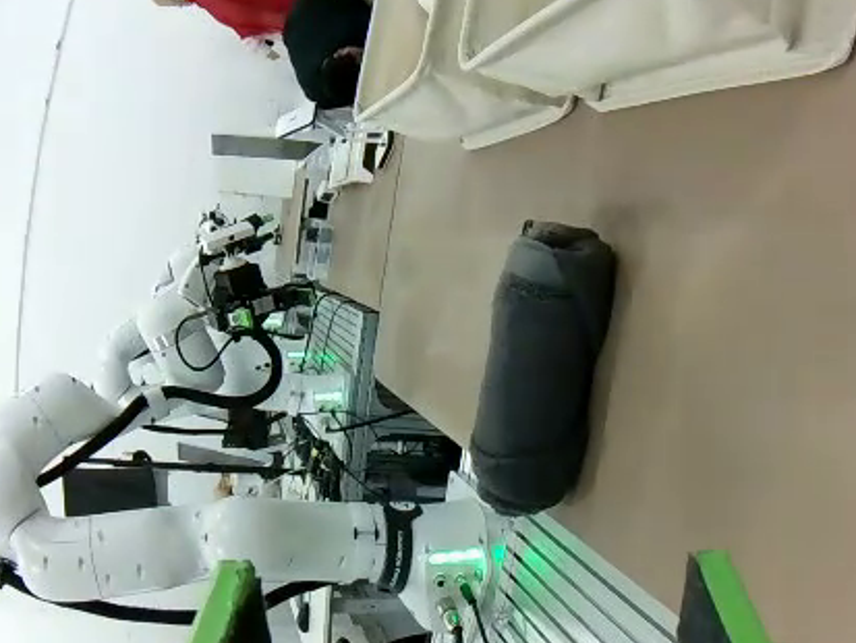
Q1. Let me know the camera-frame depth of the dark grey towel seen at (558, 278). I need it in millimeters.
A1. ~486 millimeters

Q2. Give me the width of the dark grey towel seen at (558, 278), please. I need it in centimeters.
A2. ~7.4 centimeters

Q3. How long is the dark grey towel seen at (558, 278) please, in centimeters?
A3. ~20.4 centimeters

